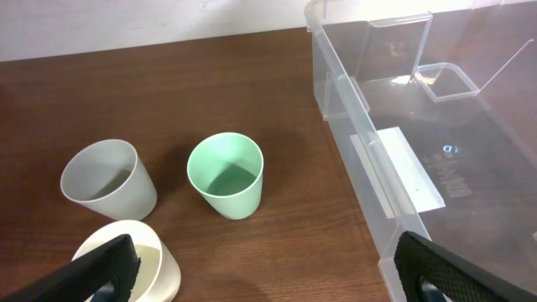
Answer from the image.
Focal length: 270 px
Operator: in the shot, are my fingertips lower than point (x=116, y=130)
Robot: Yes
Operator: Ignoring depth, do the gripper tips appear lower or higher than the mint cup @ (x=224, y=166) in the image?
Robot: Lower
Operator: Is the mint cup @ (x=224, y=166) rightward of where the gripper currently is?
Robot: No
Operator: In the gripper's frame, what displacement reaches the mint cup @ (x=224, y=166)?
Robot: 2.1 in to the left / 3.6 in down / 8.6 in forward
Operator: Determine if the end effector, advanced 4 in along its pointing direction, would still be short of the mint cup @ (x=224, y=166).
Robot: Yes
